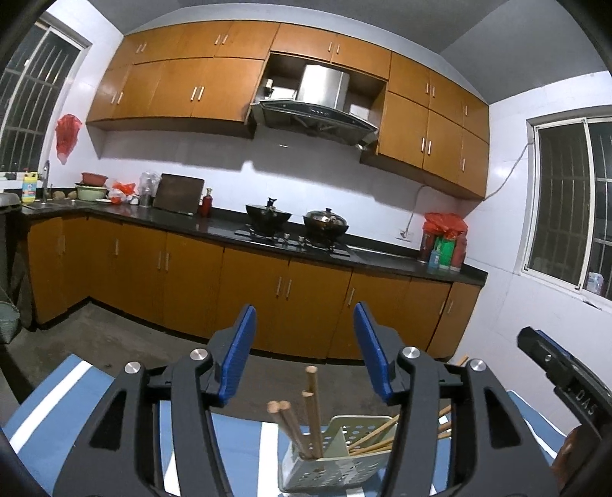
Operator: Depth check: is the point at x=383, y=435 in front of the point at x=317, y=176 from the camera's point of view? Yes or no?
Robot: yes
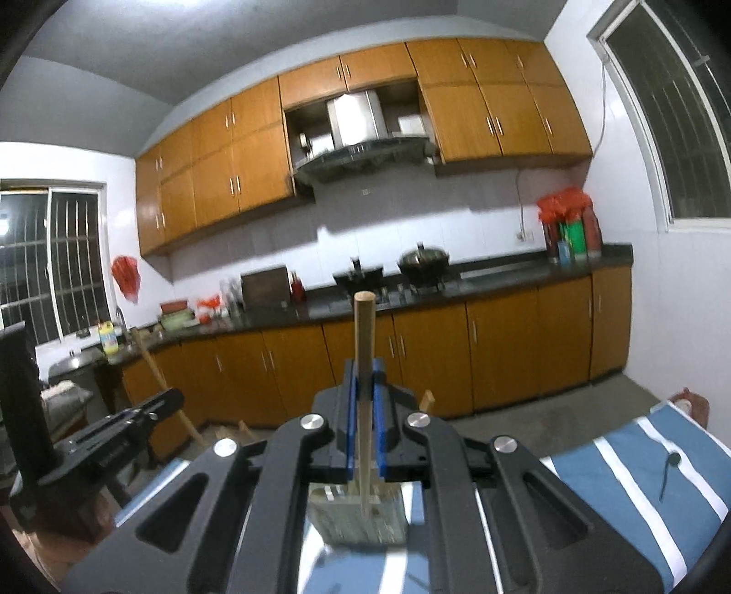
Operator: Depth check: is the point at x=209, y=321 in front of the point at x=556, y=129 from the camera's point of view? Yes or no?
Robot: no
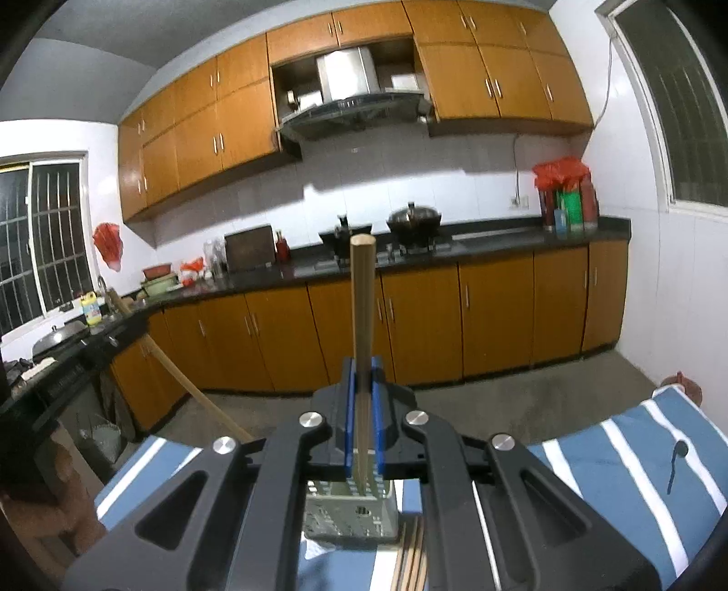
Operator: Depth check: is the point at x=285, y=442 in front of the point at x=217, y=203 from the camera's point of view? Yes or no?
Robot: yes
